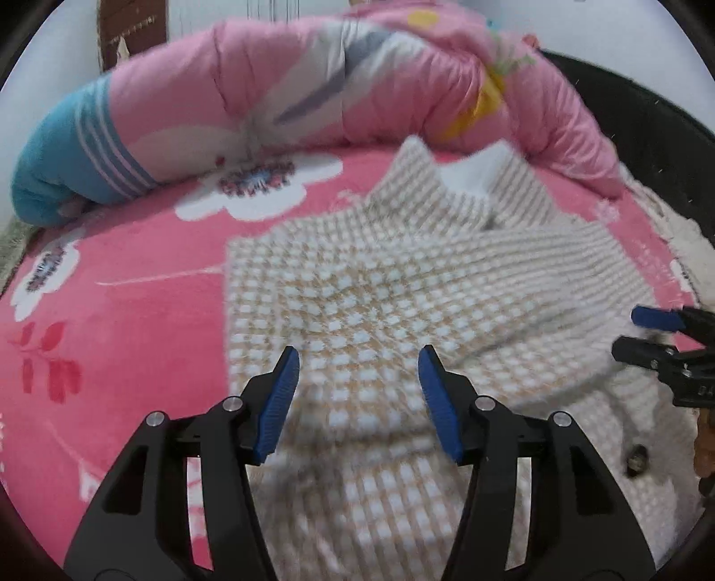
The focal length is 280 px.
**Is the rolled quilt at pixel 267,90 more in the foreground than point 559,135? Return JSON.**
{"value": true}

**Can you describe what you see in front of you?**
I see a checked beige-and-white garment spread on a pink floral bed, with a bundled pink quilt behind it, my blue-tipped gripper in front and part of another gripper at the right.

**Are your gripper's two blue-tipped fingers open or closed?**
My two blue-tipped fingers are open, with a gap between them.

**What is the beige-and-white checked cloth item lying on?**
It is lying on a pink bed cover with a flower print.

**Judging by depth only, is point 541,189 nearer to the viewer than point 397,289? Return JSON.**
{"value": false}

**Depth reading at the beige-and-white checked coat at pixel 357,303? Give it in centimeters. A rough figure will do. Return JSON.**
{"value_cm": 18}

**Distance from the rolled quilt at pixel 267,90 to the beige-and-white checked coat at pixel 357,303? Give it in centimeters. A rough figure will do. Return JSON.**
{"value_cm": 35}

